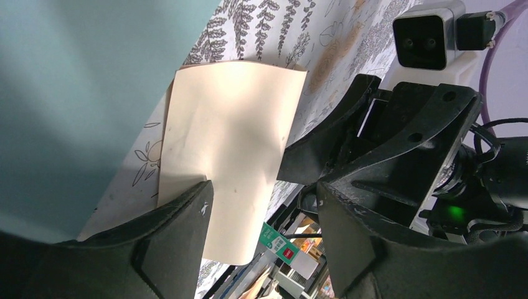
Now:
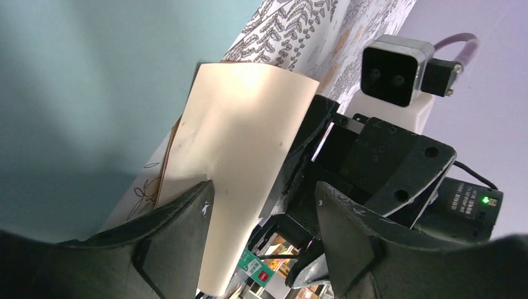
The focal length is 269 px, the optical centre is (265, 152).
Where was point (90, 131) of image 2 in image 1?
[68, 75]
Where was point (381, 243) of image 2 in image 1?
on the gripper
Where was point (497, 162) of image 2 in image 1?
out of view
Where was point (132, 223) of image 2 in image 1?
on the gripper
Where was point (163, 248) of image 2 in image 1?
on the gripper
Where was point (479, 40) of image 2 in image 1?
out of view
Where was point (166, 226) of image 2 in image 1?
on the gripper
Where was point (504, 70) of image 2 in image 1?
out of view
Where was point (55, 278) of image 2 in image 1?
on the gripper
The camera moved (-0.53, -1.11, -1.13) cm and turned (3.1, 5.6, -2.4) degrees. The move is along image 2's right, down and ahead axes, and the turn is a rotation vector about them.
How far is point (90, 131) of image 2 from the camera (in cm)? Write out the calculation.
In image 1: (68, 75)
Lens distortion: small
Without the rotation = (68, 75) rotated by (-3.1, -5.6, 2.4) degrees = (31, 76)
Parallax in x = 31 - 90 = -59 px
Pixels from centre = 31 - 265 = -234 px
Depth = (focal length · move right - pixels from centre · move ahead) / parallax = (269 · (-0.53) - (-234) · (-1.13)) / (-59) = (-142.57 - 264.42) / (-59) = -406.99 / (-59) = 6.9 cm
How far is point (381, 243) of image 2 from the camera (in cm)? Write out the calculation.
In image 1: it moves with the camera, so can't triangulate
Depth ≈ 6.5 cm
